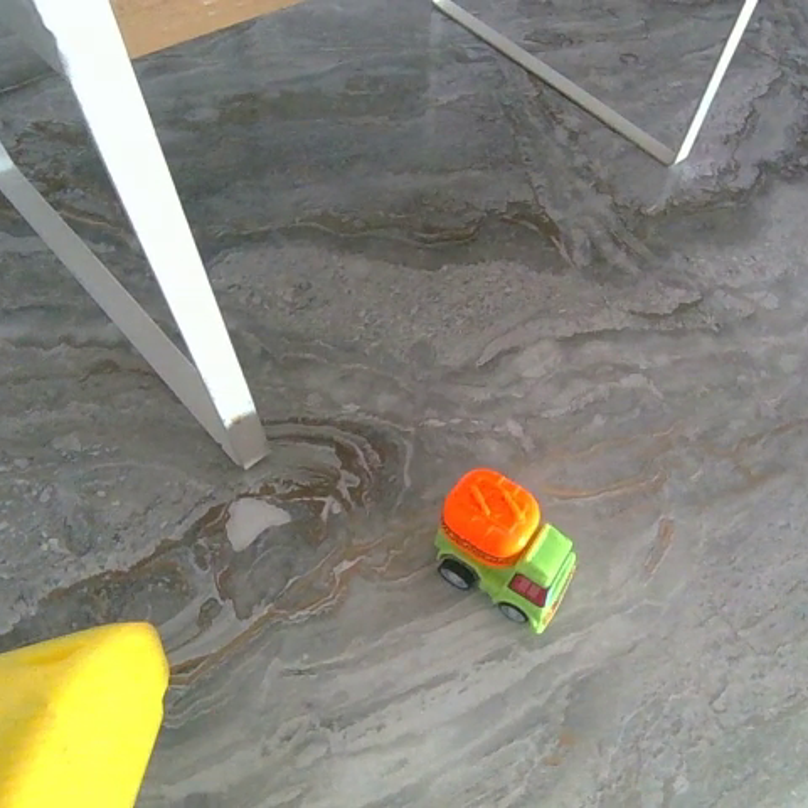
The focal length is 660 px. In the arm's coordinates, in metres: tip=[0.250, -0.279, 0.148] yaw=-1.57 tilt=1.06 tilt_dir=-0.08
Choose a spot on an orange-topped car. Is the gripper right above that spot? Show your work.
Orange-topped car: at (495, 542)
Going straight down, the gripper lands at: (428, 765)
Gap right in the picture ~ 0.015 m
Gap up in the picture ~ 0.058 m
Picture right, in the arm's axes = (cos(yaw), sin(yaw)) = (cos(-1.57), sin(-1.57)) = (0.001, -1.000)
Picture up, in the arm's axes = (-sin(yaw), cos(yaw)) = (1.000, 0.001)
Move = gap right * picture right + gap up * picture up = 0.015 * (0.001, -1.000) + 0.058 * (1.000, 0.001) = (0.058, -0.015) m
New position = tip + move = (0.250, -0.279) + (0.058, -0.015) = (0.308, -0.294) m
Length of the move = sqrt(0.058**2 + (-0.015)**2) = 0.060 m
Lined up (within 0.02 m)? 0.060 >= 0.02, so no
